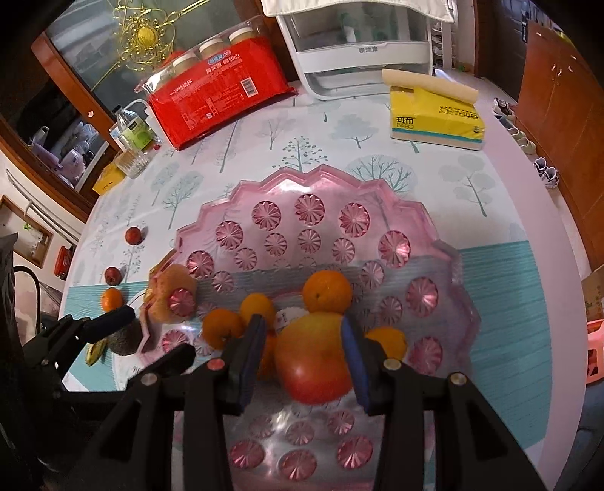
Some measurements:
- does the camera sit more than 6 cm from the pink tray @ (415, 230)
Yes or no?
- yes
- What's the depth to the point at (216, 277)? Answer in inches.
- That's 8.8 in.
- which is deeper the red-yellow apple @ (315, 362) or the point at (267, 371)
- The point at (267, 371) is the more distant one.
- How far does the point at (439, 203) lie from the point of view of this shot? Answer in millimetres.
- Looks like 219 mm.
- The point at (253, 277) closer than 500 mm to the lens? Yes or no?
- yes
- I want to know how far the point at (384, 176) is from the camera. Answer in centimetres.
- Maybe 25.4 cm.
